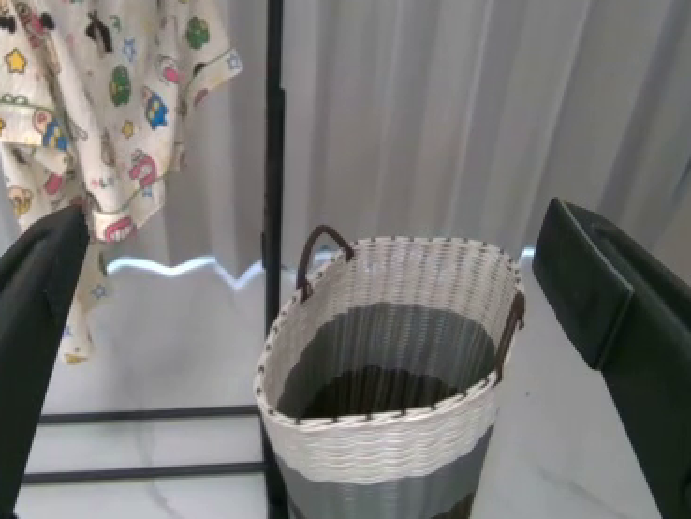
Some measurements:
Looking through the camera, the point at <360, 169> is about 5.2 ft away.
Going straight from the point at <388, 175> to the point at <124, 349> covers 2.6 ft.
Of the pair the point at <124, 349> and the point at <388, 175>, the one farther out is the point at <388, 175>.
Of the point at <358, 205> and the point at <208, 465>, the shallower in depth is the point at <208, 465>.
The real-world distance between the point at <499, 107> and the point at <208, 465> is approximately 3.6 ft.
The point at <543, 60> sits 4.9 ft from the camera.
The distance from the point at <360, 169> to the point at <358, 205> is 0.4 ft.
